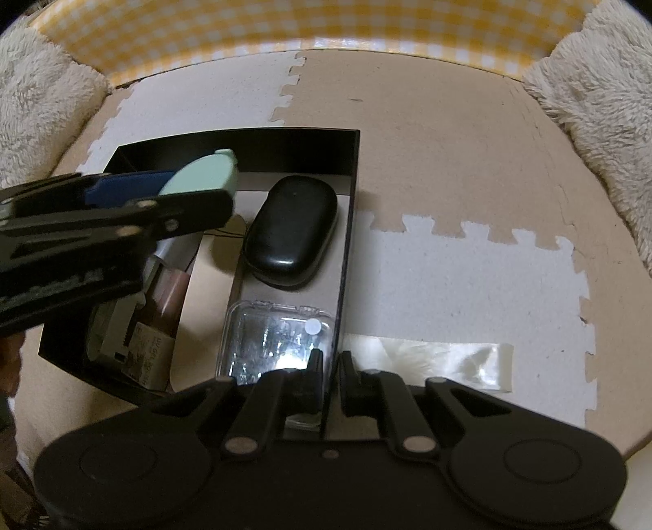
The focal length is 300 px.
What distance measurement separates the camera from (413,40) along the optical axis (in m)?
0.302

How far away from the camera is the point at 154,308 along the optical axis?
191mm

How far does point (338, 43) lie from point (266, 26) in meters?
0.103

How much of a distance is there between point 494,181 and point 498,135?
0.074 metres

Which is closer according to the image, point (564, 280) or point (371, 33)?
point (564, 280)

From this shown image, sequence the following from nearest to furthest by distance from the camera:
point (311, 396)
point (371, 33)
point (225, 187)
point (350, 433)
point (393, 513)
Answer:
point (393, 513), point (311, 396), point (225, 187), point (350, 433), point (371, 33)

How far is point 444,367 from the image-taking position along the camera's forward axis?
17.8cm

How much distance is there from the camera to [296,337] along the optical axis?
0.185 m

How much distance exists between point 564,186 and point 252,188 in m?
0.306

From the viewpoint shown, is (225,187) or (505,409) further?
(225,187)

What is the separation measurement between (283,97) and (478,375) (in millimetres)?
324

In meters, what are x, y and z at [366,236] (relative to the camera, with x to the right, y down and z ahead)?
(0.024, -0.034, 0.219)

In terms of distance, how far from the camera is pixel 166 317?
0.605ft

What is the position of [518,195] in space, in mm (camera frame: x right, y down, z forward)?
(168, -79, 230)

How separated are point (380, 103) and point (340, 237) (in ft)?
0.570

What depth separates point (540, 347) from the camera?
0.598ft

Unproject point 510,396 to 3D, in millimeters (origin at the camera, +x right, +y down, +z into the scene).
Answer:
(122, 78, 172)

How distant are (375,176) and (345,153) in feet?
0.198

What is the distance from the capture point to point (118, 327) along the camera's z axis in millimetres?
167

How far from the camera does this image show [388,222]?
222 millimetres

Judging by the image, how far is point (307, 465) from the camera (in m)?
0.050

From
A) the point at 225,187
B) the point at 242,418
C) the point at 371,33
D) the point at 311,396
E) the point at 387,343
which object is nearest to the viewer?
the point at 242,418

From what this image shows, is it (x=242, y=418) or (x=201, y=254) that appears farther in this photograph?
(x=201, y=254)
